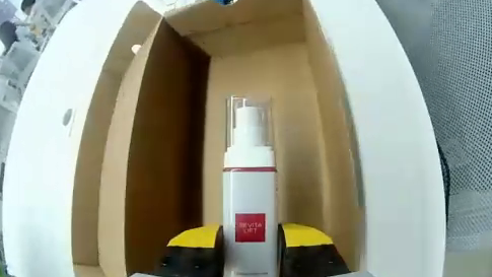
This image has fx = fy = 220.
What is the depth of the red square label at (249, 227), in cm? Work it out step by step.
Physical size ≈ 1.4 cm
Edges: (235, 227), (264, 227)
Size in pixels = 264 − 235 = 29 px
Depth = focal length × physical size / size in pixels = 220 × 1.4 / 29 = 10.6 cm
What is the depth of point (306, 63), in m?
0.238
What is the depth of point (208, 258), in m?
0.076
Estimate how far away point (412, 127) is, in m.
0.186
